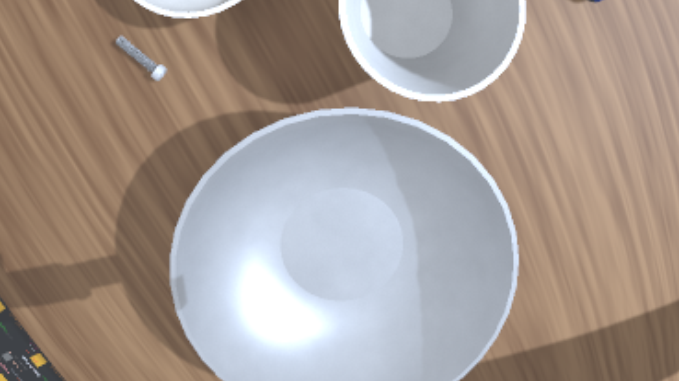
Of the cup at (x=431, y=6) and the bowl at (x=345, y=264), the camera is farther from the bowl.
The bolt at (x=142, y=59) sits 278 mm from the camera.
The distance of the bolt at (x=142, y=59) from the cup at (x=431, y=6) is about 167 mm.
The distance between the lens and pixel (x=470, y=140) is 309 mm.
The depth of pixel (x=291, y=374) is 313 mm.
The image puts pixel (x=183, y=310) at a depth of 271 mm.
The range from the camera to pixel (x=300, y=35) is 286 mm.
Relative to the camera, pixel (x=576, y=98) sits at a depth of 303 mm.
